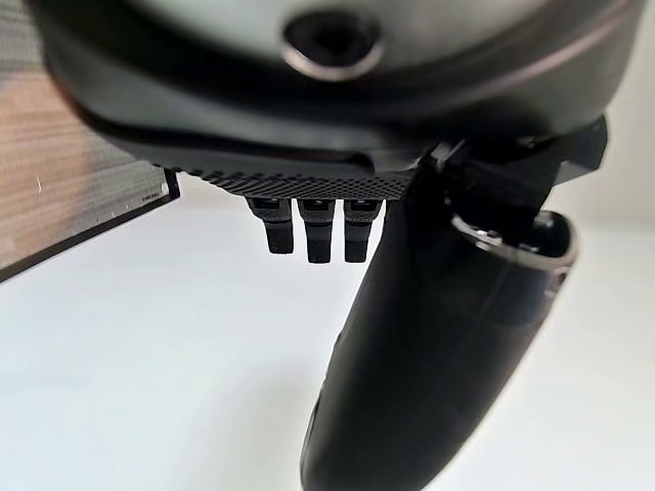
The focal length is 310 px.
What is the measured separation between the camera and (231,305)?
0.573 metres

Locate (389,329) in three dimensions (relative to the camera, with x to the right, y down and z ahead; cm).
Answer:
(1.1, 1.6, 7.0)

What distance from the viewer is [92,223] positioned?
87.0 cm

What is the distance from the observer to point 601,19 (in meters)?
0.044

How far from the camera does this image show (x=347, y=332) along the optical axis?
0.085 meters

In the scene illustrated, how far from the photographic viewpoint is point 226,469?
34.7 centimetres

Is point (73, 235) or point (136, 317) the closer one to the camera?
point (136, 317)

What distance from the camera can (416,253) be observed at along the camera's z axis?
2.54 inches

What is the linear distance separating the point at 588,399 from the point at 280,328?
454 millimetres

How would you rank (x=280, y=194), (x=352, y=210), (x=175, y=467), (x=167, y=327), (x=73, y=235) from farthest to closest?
1. (x=73, y=235)
2. (x=167, y=327)
3. (x=175, y=467)
4. (x=352, y=210)
5. (x=280, y=194)

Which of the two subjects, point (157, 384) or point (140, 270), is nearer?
point (157, 384)

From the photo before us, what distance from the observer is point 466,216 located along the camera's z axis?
60 millimetres

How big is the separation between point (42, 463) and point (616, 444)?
674 millimetres

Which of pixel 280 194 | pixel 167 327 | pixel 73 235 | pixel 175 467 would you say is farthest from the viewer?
pixel 73 235

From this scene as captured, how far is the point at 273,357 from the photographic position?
47.3 centimetres

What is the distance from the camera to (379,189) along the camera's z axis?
4.16 inches

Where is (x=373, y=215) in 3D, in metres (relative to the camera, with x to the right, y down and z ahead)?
(0.016, -0.022, 0.159)

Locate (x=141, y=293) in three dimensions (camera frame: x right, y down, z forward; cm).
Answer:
(-39.0, 6.9, 60.5)

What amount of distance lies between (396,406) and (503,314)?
3.3 cm

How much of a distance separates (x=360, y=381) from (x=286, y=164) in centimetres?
5.5

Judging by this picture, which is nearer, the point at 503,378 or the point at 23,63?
the point at 503,378

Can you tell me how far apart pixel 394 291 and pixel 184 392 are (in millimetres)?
458

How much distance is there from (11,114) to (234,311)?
68.8 centimetres
